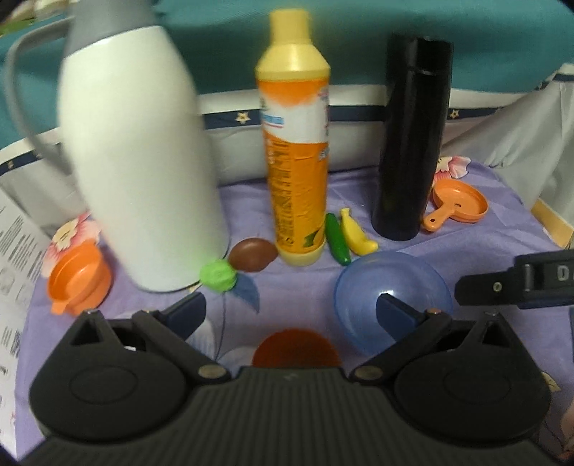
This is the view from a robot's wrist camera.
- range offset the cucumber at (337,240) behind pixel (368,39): 87 mm.
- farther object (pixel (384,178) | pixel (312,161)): Pixel (384,178).
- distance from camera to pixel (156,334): 75 mm.
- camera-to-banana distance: 296 mm.
